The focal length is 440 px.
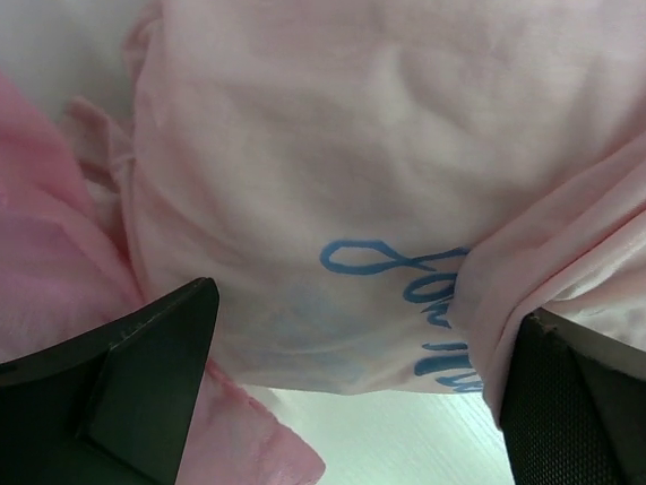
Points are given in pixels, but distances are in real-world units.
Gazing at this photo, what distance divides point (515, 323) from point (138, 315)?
9.6 centimetres

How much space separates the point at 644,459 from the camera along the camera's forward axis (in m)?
0.064

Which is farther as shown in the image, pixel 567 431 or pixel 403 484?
pixel 403 484

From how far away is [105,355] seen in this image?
88 mm

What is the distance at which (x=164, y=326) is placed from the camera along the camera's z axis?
0.373 feet

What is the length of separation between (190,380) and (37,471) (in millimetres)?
60

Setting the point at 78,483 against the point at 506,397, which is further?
the point at 506,397

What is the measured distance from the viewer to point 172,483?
0.119 meters

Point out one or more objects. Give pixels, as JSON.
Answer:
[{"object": "pillowcase", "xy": [344, 164]}]

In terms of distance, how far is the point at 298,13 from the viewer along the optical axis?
0.129 meters

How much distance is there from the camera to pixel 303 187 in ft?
0.444

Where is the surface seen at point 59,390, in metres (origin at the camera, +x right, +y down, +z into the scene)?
(-0.043, 0.024, 0.074)

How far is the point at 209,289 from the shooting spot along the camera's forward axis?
0.147m

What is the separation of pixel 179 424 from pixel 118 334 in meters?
0.039

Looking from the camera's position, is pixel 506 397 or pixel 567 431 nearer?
pixel 567 431

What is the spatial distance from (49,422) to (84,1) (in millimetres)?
180

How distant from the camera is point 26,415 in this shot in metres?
0.066

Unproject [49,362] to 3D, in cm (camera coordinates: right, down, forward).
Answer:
(-5.1, 2.2, 8.3)
